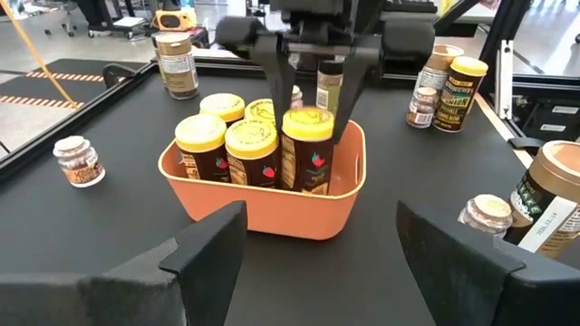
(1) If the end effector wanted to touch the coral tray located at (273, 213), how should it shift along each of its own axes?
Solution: Left: 1.1 inches, down: 3.3 inches, forward: 6.1 inches
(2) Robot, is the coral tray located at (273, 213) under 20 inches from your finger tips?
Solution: Yes
